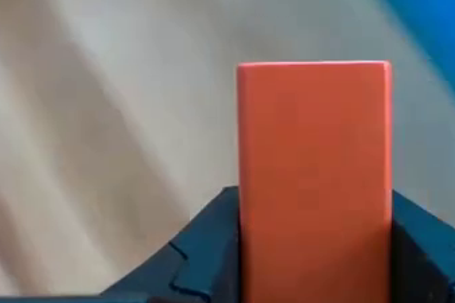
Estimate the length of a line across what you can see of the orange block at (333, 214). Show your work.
Actual size: about 2.8 cm
Edge pixels: (241, 214), (389, 214)
Size in the image = 389 - 241 = 148 px
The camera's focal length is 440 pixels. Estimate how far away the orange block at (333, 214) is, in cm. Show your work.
Depth = focal length * actual size / size in the image = 440 * 2.8 / 148 = 8.3 cm
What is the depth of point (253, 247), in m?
0.082
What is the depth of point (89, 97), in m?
0.222
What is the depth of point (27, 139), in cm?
21.7
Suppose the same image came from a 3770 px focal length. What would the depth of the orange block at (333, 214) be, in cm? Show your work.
Depth = focal length * actual size / size in the image = 3770 * 2.8 / 148 = 71.3 cm
